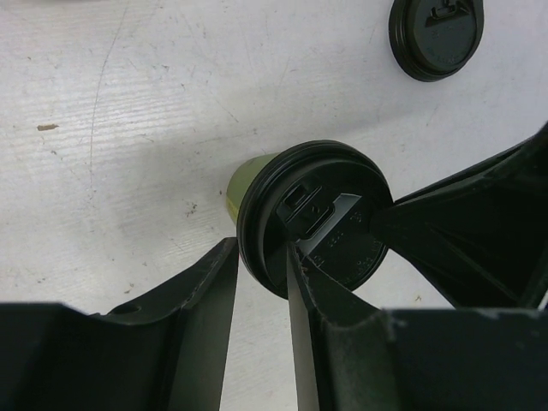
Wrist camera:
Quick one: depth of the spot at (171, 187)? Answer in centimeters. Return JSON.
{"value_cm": 26.0}
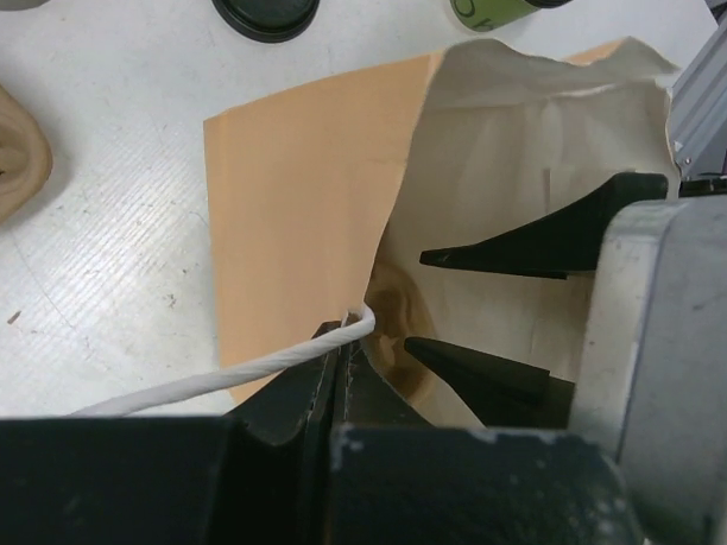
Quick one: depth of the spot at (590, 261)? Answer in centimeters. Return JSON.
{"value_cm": 12.0}
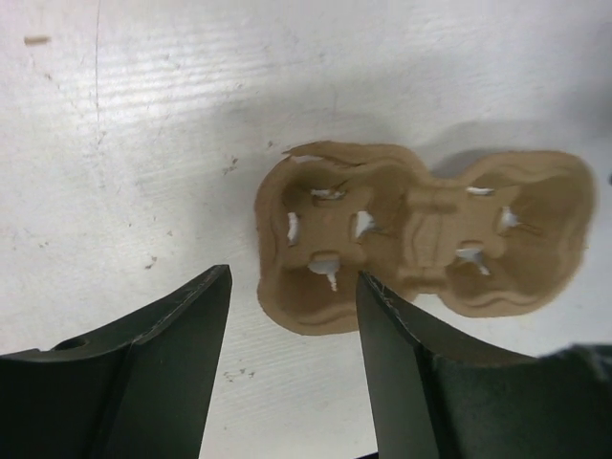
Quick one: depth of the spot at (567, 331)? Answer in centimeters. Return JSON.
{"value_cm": 31.9}
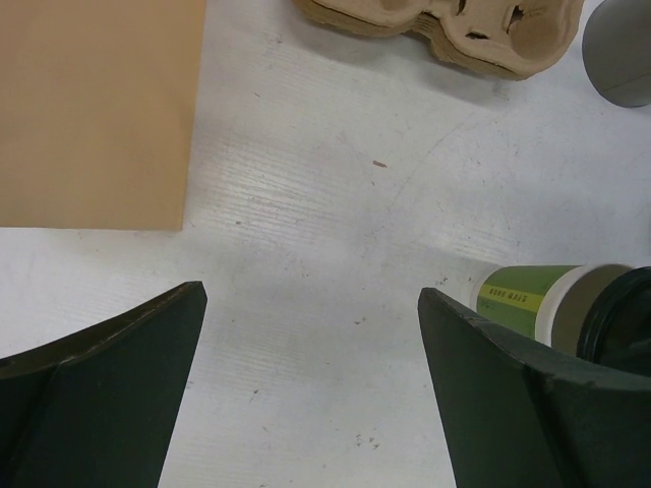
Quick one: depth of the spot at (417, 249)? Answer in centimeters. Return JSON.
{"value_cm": 33.9}
